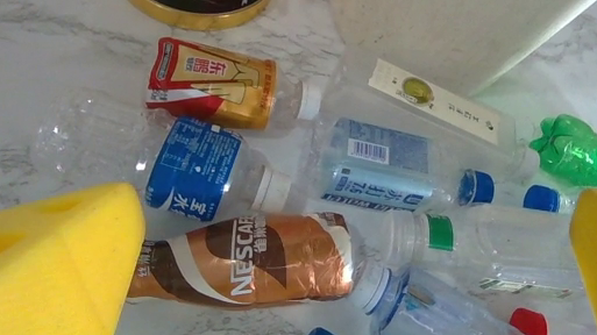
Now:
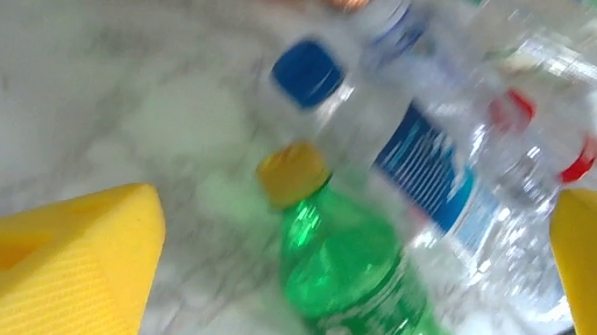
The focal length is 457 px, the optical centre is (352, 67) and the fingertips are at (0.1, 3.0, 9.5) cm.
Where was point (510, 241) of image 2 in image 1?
out of view
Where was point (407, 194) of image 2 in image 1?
out of view
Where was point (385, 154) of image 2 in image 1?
out of view
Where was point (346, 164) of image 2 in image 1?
out of view
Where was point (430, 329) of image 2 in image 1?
out of view
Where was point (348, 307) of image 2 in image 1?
out of view
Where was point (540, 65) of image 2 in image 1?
[531, 283]
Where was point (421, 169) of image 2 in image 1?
out of view
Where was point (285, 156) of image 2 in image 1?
out of view
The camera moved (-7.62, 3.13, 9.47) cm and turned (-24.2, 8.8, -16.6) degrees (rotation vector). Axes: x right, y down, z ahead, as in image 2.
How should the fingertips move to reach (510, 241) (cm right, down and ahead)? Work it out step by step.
Match in image 1: out of view, so can't triangulate
Depth by eye ≈ 31.9 cm
Right of the camera = (x − centre x) × depth ÷ focal length = (510 − 352) × 31.9 ÷ 457 = 11.0 cm
Down from the camera = (y − centre y) × depth ÷ focal length = (241 − 67) × 31.9 ÷ 457 = 12.1 cm
Offset = (right, down, depth) − fingertips = (11.0, 12.1, 31.9) − (0.1, 3.0, 9.5) = (10.9, 9.1, 22.4) cm
Between the fingers? no
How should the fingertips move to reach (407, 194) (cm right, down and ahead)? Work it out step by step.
Match in image 1: out of view, so can't triangulate
Depth by eye ≈ 21.6 cm
Right of the camera = (x − centre x) × depth ÷ focal length = (407 − 352) × 21.6 ÷ 457 = 2.6 cm
Down from the camera = (y − centre y) × depth ÷ focal length = (194 − 67) × 21.6 ÷ 457 = 6.0 cm
Offset = (right, down, depth) − fingertips = (2.6, 6.0, 21.6) − (0.1, 3.0, 9.5) = (2.5, 3.0, 12.1) cm
Between the fingers? no
